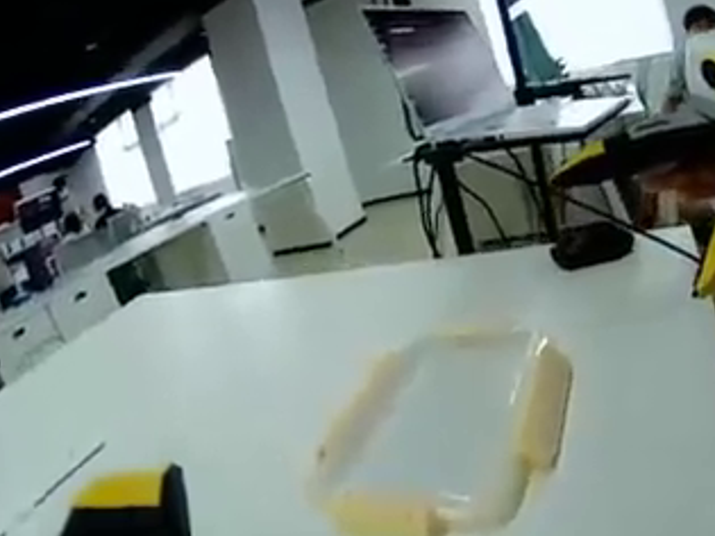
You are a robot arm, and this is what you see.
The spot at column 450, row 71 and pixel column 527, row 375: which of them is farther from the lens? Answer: The spot at column 450, row 71
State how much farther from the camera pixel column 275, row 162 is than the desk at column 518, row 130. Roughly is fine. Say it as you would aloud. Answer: Three hundred seventy-five centimetres
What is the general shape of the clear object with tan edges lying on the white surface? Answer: Roughly rectangular
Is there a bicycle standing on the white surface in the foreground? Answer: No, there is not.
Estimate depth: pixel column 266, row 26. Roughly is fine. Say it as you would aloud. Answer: Three hundred ninety-six centimetres
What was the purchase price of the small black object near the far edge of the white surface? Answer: The photo cannot show that.
